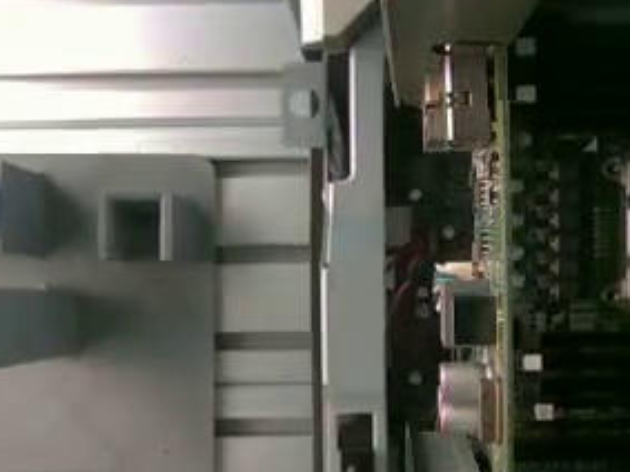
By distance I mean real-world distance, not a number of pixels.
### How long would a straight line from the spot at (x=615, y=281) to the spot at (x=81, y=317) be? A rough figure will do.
24 centimetres

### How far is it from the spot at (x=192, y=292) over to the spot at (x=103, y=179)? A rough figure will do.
7 centimetres

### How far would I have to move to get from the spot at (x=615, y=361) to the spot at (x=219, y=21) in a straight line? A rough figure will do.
24 centimetres

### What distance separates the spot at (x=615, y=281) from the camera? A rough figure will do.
38 centimetres

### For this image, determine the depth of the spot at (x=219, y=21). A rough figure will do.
42 centimetres

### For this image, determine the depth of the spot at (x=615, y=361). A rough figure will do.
37 centimetres

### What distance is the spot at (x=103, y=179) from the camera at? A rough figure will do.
42 centimetres

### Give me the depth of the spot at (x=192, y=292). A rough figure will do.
41 centimetres

